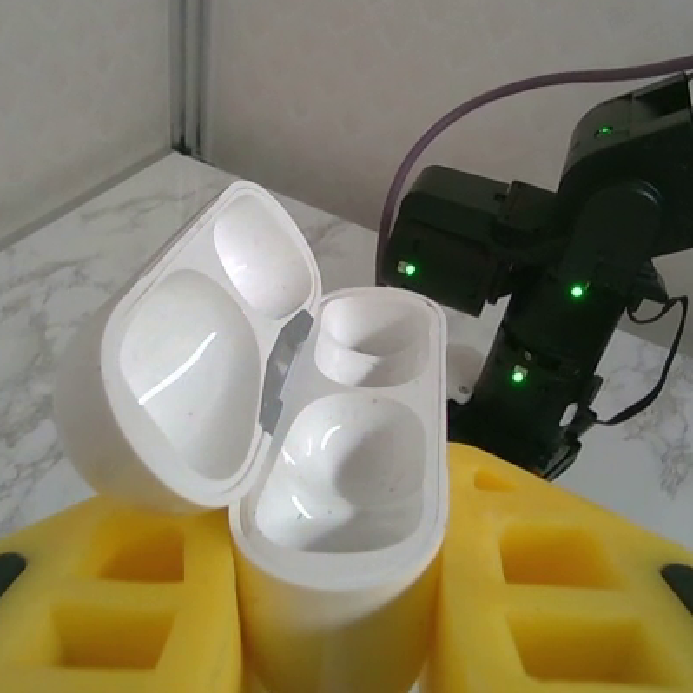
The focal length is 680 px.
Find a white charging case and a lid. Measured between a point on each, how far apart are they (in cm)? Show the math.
White charging case: pixel (275, 402), depth ≈ 8.0 cm
Lid: pixel (171, 382), depth ≈ 6.8 cm
Difference in the image plane ≈ 1.0 cm
Depth difference = 8.0 − 6.8 = 1.2 cm
Distance = √(difference in the image plane² + depth difference²) = √(1.0² + 1.2²) = 1.6 cm
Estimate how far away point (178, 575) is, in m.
0.068
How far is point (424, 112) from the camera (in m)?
0.720
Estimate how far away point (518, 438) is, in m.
0.374
